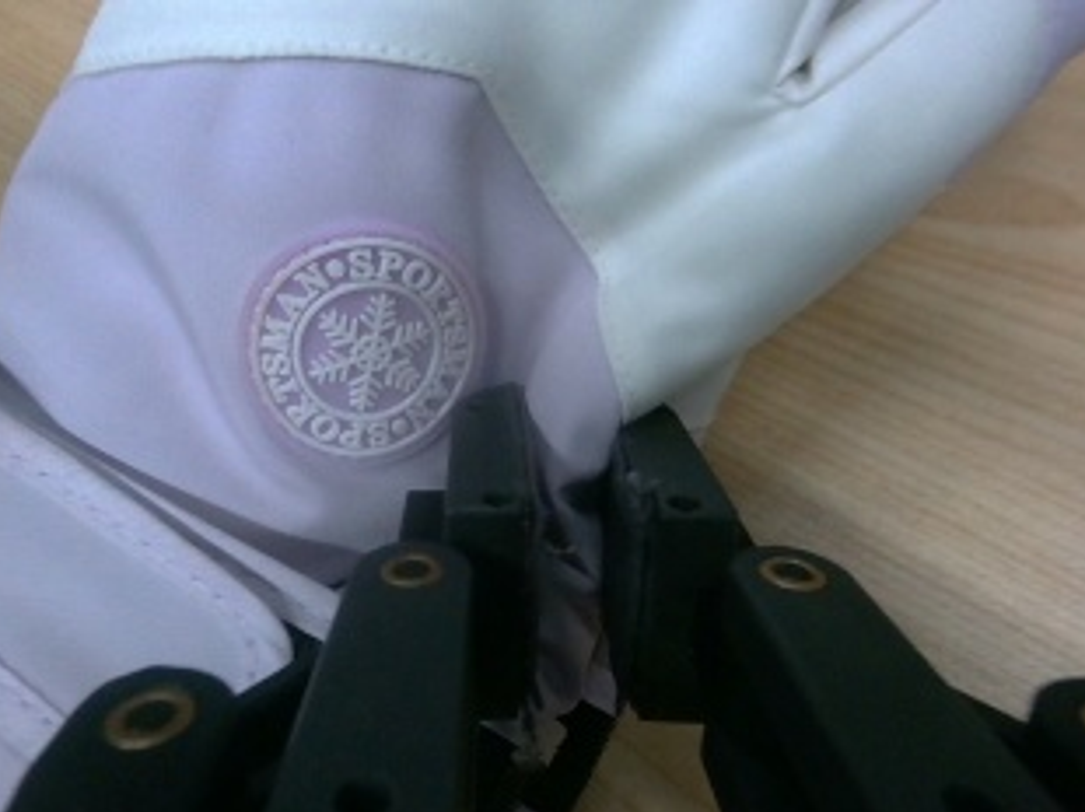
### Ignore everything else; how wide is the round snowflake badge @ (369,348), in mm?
26mm

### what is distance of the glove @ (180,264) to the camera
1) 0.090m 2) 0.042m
1

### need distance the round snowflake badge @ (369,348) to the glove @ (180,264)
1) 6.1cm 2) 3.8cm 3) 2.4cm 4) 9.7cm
3

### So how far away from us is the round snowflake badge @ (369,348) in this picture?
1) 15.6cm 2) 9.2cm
2

